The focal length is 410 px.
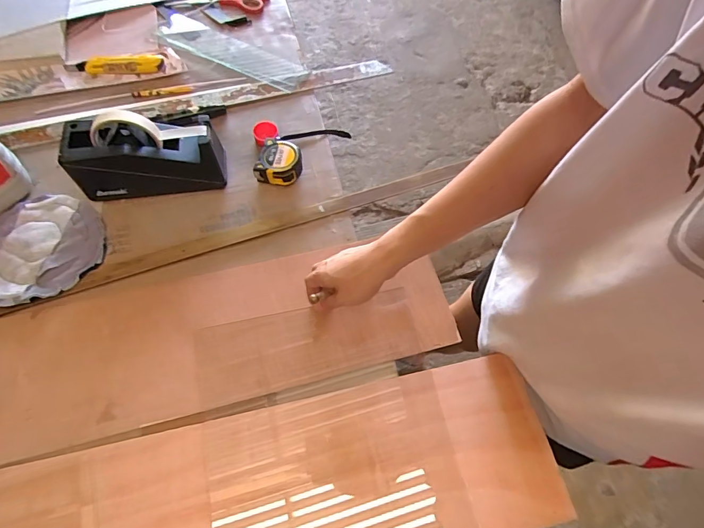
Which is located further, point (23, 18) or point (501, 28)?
point (501, 28)

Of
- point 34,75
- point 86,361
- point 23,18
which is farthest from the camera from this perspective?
point 23,18

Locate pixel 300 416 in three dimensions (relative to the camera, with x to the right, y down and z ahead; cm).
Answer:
(-6.2, 18.6, 50.0)

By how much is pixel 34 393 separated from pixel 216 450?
23.8cm

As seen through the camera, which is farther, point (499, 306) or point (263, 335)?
point (263, 335)

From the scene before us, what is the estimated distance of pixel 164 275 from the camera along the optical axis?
569 mm

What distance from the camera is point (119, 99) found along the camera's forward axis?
0.71 meters

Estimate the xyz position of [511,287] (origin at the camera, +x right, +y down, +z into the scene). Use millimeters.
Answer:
(191, 28, 490)

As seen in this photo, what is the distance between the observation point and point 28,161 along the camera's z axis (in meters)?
0.64

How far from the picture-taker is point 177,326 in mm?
539

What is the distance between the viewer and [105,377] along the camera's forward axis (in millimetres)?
510

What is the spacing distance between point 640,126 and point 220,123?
2.047ft

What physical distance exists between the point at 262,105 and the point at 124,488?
59.7 centimetres

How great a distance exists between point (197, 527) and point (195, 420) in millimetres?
111

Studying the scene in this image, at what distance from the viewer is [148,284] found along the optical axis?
562mm

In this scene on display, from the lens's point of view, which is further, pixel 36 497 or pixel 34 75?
pixel 34 75

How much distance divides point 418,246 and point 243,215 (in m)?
0.31

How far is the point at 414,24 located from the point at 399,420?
6.783 ft

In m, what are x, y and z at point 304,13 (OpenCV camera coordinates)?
(-0.234, -1.239, 2.024)

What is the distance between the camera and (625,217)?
0.29 meters

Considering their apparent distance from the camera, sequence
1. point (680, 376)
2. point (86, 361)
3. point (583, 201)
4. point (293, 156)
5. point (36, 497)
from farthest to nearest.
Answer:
point (293, 156) > point (86, 361) > point (36, 497) > point (583, 201) > point (680, 376)

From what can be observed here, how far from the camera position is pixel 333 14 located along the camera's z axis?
2.05m

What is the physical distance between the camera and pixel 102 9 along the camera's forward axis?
0.78 m
